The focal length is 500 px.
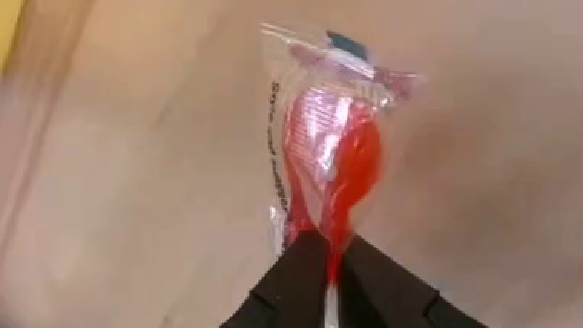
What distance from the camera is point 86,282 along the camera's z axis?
174 millimetres

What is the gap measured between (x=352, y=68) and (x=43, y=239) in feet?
0.42

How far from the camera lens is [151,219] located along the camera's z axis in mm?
155

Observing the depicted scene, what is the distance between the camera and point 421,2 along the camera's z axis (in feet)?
0.36

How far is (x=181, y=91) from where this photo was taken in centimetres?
13.6

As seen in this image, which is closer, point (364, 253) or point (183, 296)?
point (364, 253)

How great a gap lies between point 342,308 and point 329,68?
57mm

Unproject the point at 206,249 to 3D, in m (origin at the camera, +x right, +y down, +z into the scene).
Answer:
(-0.026, 0.026, 0.152)

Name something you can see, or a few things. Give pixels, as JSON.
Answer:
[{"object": "red sweet", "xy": [327, 154]}]

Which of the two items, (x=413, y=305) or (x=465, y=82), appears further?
(x=465, y=82)

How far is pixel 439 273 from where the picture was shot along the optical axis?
0.13 metres

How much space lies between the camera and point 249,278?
0.15 m

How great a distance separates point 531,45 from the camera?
0.348ft

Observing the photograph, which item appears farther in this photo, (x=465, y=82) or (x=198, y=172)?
(x=198, y=172)

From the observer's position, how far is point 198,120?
13.8 centimetres

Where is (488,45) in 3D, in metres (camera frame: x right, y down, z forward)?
(0.043, -0.026, 0.109)

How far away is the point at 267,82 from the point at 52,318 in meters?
0.13

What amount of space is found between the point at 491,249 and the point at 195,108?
86 millimetres
